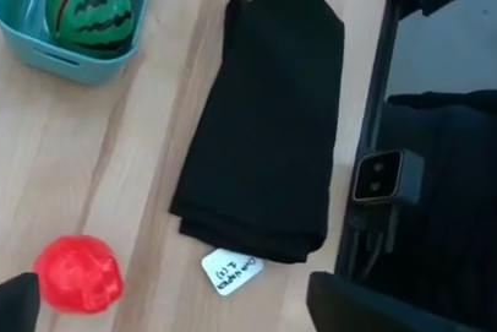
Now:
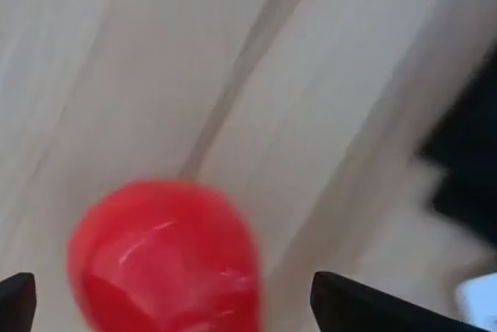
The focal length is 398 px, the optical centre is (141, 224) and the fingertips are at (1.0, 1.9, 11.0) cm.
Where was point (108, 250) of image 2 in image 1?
[54, 265]
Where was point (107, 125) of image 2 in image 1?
[36, 220]
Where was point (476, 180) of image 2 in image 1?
[190, 218]
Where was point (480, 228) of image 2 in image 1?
[199, 236]
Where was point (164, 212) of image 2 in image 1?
[74, 246]
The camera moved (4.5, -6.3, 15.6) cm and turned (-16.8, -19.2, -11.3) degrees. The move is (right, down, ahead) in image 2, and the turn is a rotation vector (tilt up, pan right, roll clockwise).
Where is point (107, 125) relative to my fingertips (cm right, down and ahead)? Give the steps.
Match in image 1: (36, 220)
Lens distortion: small
Corrected for the turn = (36, 220) rotated by (16.8, 19.2, 11.3) degrees = (185, 93)
Disparity in x = 185 - 107 = 78 px
Pixels from centre = 185 - 141 = 44 px
Depth = (focal length * move right - pixels from centre * move ahead) / disparity = (398 * 4.5 - 44 * 15.6) / 78 = (1791 - 686.4) / 78 = 1104.6 / 78 = 14.2 cm
Right of the camera = (x - centre x) * depth / focal length = (107 - 141) * 14.2 / 398 = -1.2 cm
Down from the camera = (y - centre y) * depth / focal length = (125 - 224) * 14.2 / 398 = -3.5 cm
From the fingertips = (right, down, depth) - fingertips = (-1.2, -3.5, 14.2) - (1.0, 1.9, 11.0) = (-2.2, -5.4, 3.2) cm
If I closed now, would that point be between the fingertips? no
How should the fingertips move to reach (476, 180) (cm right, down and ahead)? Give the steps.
Match in image 1: (190, 218)
Lens distortion: small
Corrected for the turn = (190, 218) rotated by (16.8, 19.2, 11.3) degrees = (356, 116)
Disparity in x = 356 - 476 = -120 px
Pixels from centre = 356 - 141 = 215 px
Depth = (focal length * move right - pixels from centre * move ahead) / disparity = (398 * 4.5 - 215 * 15.6) / (-120) = (1791 - 3354) / (-120) = -1563 / (-120) = 13.0 cm
Right of the camera ~ 11.1 cm
Down from the camera ~ -1.4 cm
From the fingertips = (right, down, depth) - fingertips = (11.1, -1.4, 13.0) - (1.0, 1.9, 11.0) = (10.1, -3.3, 2.0) cm
If I closed now, would that point be between the fingertips? no
